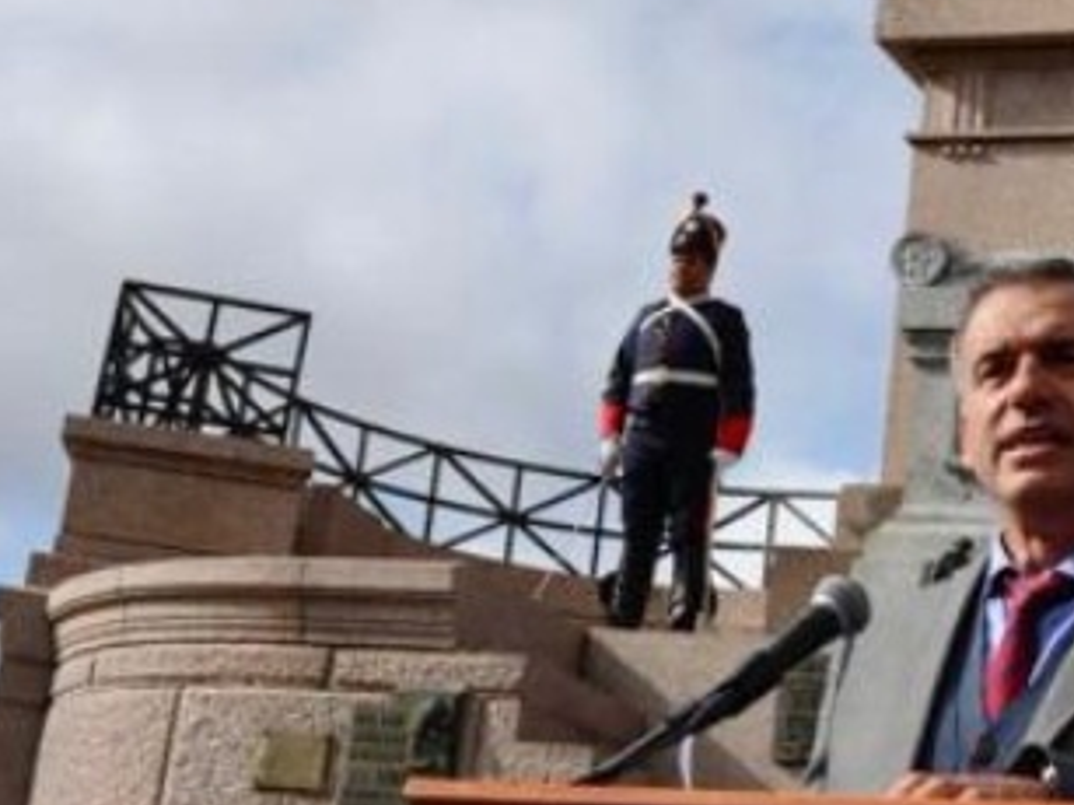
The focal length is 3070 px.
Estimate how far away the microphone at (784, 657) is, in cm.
317.8
